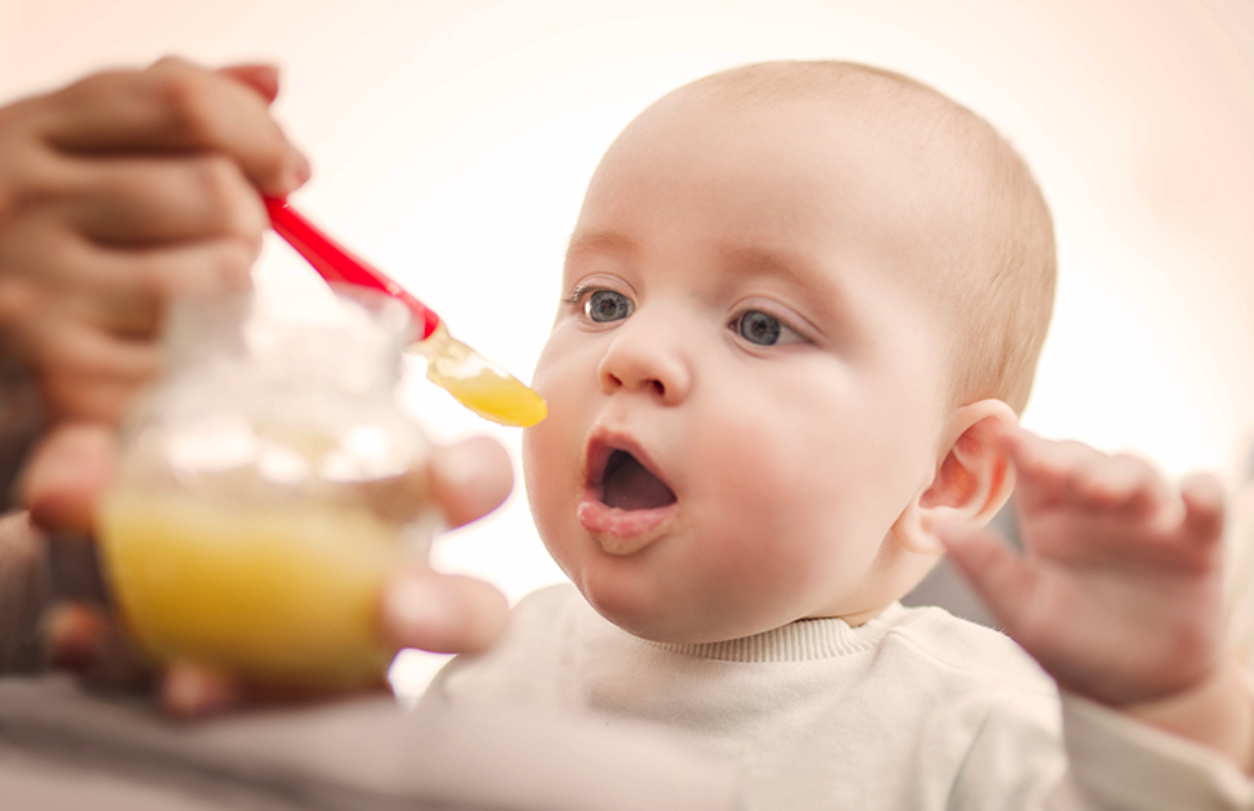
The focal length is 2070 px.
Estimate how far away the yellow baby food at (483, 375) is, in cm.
40.6
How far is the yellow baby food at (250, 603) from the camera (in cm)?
34.0
